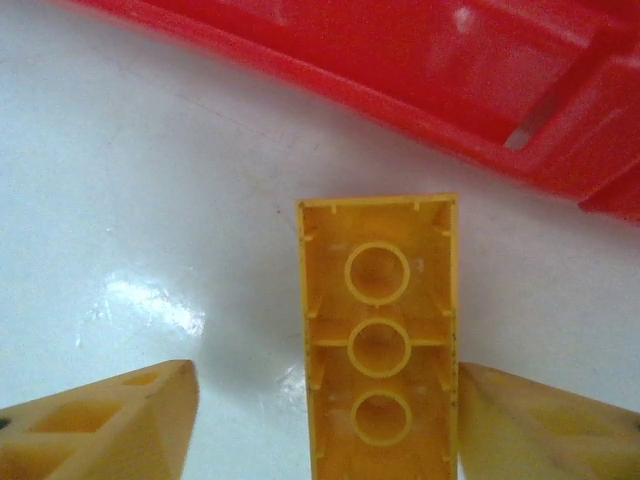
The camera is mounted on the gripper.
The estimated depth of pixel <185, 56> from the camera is 10 cm.
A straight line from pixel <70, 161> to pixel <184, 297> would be 5 cm long.
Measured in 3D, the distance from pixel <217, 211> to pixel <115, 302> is 4 cm.
